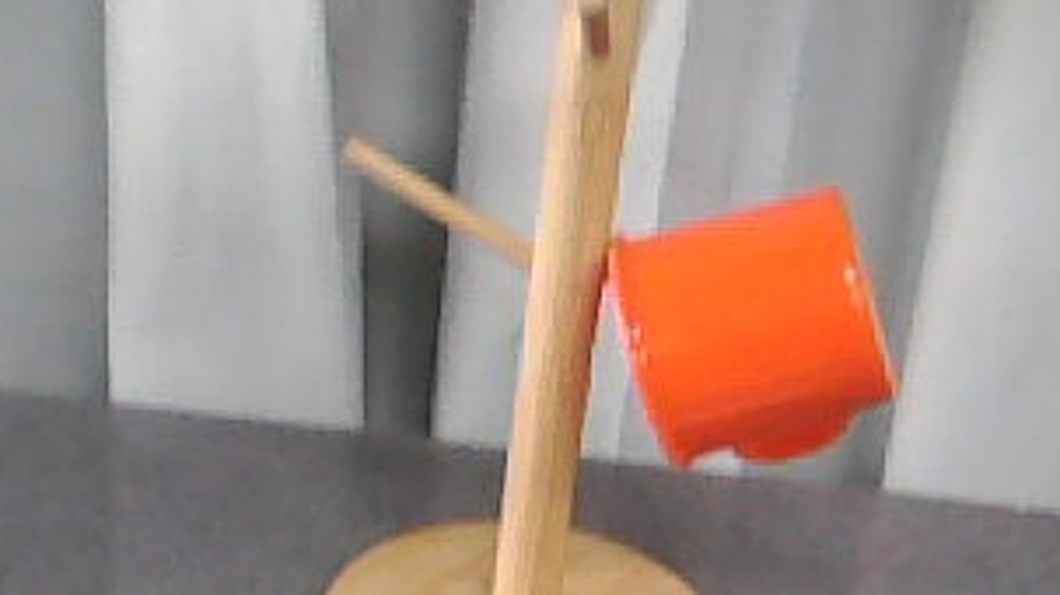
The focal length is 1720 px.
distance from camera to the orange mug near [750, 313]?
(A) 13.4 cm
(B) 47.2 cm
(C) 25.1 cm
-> B
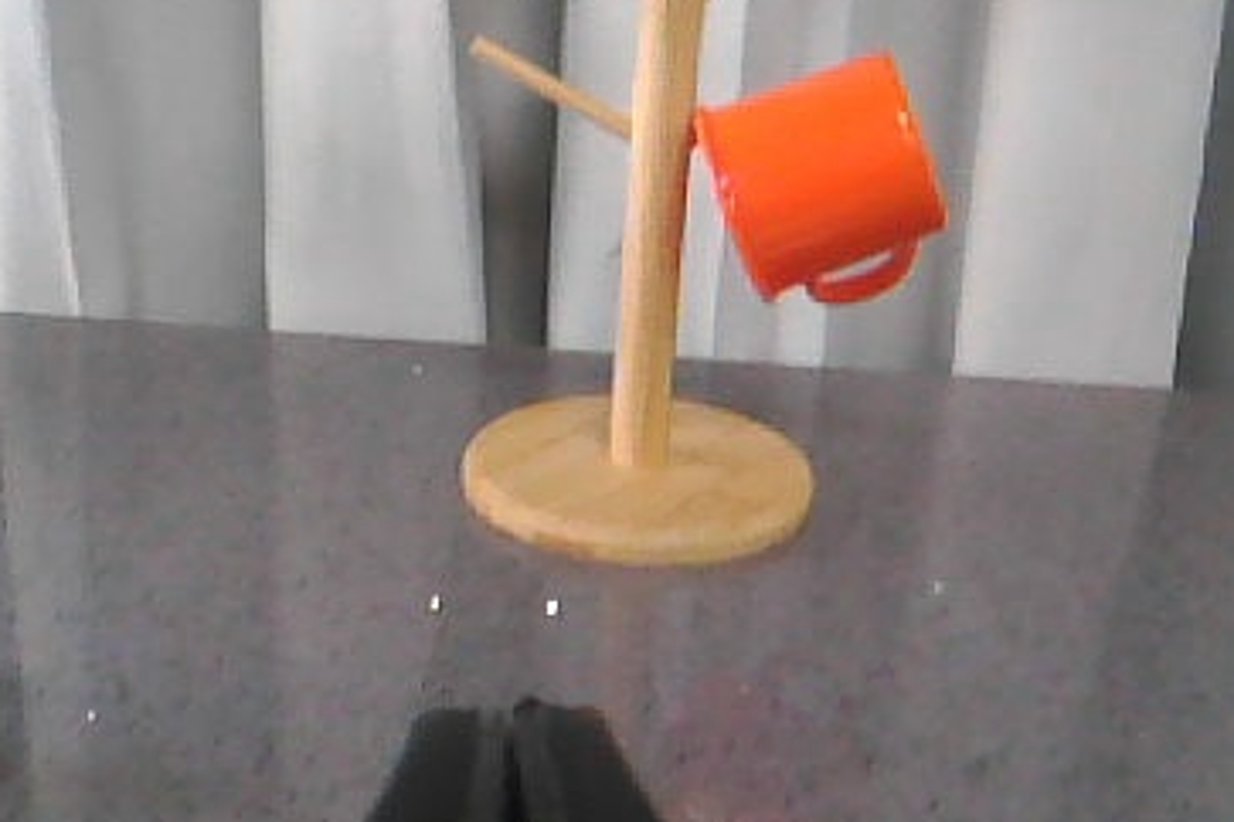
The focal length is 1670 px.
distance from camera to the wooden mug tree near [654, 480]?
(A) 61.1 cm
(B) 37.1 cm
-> A
